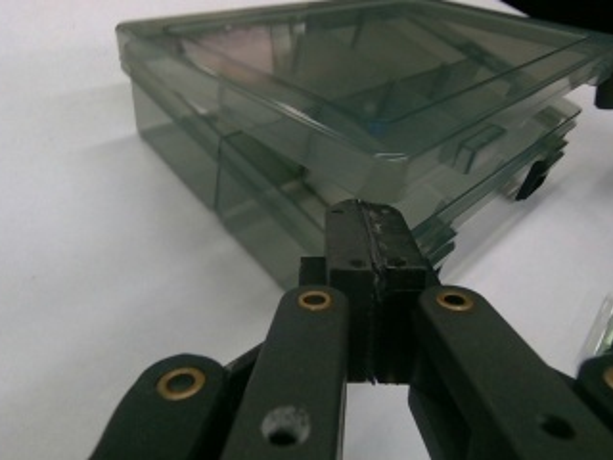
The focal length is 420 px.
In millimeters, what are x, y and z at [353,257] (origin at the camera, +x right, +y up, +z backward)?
(9, -6, -83)

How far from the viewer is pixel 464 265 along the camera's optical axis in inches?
7.21

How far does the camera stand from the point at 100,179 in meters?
0.168

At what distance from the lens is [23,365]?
11.8 cm

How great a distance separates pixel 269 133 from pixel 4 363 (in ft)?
0.325

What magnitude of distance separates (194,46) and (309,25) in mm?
73

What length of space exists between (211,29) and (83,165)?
0.259 feet

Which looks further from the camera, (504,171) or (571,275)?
(571,275)

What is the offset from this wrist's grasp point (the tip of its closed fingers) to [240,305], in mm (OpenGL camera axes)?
(-36, -20, -33)

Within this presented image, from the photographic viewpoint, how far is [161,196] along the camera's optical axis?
16.9 centimetres

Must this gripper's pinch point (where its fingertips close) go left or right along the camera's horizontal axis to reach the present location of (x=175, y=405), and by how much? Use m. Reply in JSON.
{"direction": "left", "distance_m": 0.030}

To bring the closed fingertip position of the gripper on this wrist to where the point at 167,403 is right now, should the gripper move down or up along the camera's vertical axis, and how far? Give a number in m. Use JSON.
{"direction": "down", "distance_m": 0.017}

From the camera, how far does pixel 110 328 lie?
13.0cm

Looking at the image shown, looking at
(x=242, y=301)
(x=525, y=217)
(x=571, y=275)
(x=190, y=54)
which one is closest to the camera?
(x=242, y=301)

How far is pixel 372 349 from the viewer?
0.267 ft

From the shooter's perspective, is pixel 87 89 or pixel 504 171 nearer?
pixel 504 171

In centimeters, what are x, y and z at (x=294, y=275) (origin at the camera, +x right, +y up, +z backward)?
(-0.4, -1.6, -14.4)

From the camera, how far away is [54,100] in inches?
7.59

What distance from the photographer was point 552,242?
0.207 m

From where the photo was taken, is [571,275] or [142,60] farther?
[571,275]

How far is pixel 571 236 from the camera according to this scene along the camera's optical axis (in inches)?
8.43

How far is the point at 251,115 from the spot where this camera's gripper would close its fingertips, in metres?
0.052

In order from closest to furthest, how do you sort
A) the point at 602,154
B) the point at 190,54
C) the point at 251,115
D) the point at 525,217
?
1. the point at 251,115
2. the point at 190,54
3. the point at 525,217
4. the point at 602,154

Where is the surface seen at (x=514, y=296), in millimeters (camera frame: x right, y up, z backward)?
(90, -29, -177)

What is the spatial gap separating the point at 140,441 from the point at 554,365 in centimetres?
16.1

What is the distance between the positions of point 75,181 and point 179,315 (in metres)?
0.073

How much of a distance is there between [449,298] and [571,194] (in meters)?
0.214
